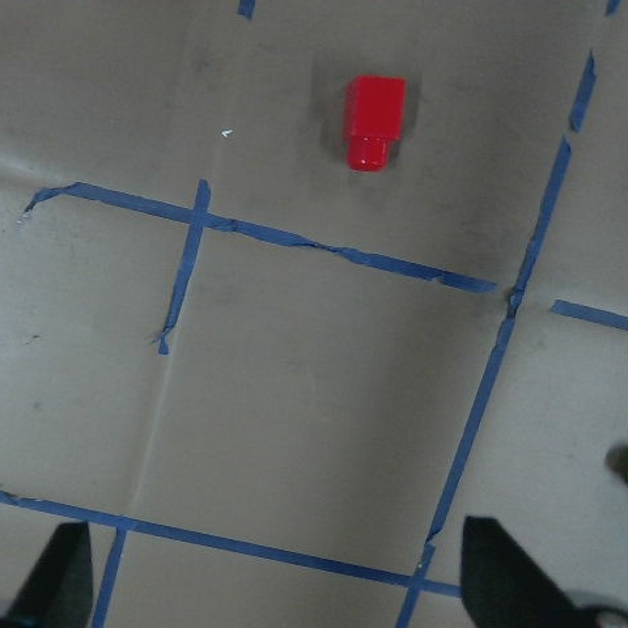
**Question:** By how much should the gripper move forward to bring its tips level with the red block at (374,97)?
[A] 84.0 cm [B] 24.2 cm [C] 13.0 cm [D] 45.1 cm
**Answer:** B

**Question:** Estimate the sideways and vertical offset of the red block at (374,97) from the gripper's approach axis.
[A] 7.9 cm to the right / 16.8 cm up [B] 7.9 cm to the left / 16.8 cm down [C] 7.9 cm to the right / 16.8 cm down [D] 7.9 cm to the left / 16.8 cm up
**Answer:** A

